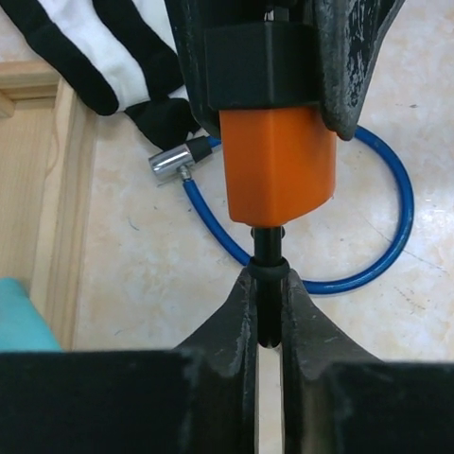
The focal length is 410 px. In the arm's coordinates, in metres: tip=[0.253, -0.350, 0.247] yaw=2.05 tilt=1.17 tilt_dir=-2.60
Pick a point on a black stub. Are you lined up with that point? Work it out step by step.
Black stub: at (269, 244)
Going straight down, the gripper lands at: (271, 280)
Error right in the image ≈ 0.005 m
Error up in the image ≈ 0.003 m
Image right, in the arm's axes = (cos(yaw), sin(yaw)) = (cos(2.05), sin(2.05)) = (-0.461, 0.887)
Image up, in the arm's axes = (-sin(yaw), cos(yaw)) = (-0.887, -0.461)
Move = error right * image right + error up * image up = 0.005 * (-0.461, 0.887) + 0.003 * (-0.887, -0.461) = (-0.005, 0.003) m
Target = tip + move = (0.253, -0.350) + (-0.005, 0.003) = (0.248, -0.347) m
Length of the move = sqrt((-0.005)^2 + 0.003^2) = 0.006 m
Lined up (within 0.02 m)? 0.006 < 0.02, so yes
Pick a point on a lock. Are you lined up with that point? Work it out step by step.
Lock: at (170, 163)
Going straight down, the gripper lands at: (271, 280)
Error right in the image ≈ -0.129 m
Error up in the image ≈ 0.149 m
Image right, in the arm's axes = (cos(yaw), sin(yaw)) = (cos(2.05), sin(2.05)) = (-0.461, 0.887)
Image up, in the arm's axes = (-sin(yaw), cos(yaw)) = (-0.887, -0.461)
Move = error right * image right + error up * image up = -0.129 * (-0.461, 0.887) + 0.149 * (-0.887, -0.461) = (-0.073, -0.183) m
Target = tip + move = (0.253, -0.350) + (-0.073, -0.183) = (0.180, -0.533) m
Length of the move = sqrt((-0.073)^2 + (-0.183)^2) = 0.197 m
Lined up (within 0.02 m)? 0.197 >= 0.02, so no
